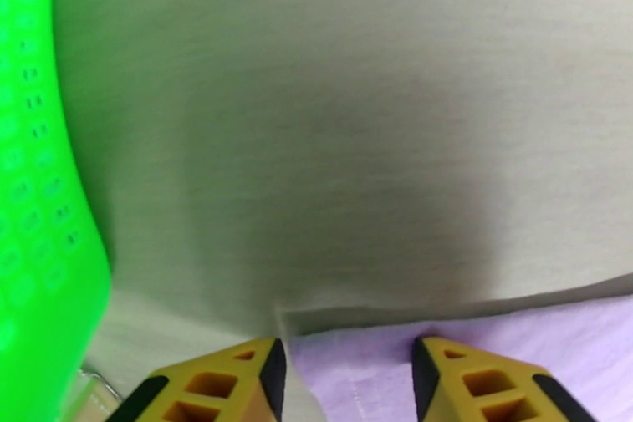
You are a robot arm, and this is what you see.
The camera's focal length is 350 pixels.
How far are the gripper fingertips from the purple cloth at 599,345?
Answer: 9.0 cm in a straight line.
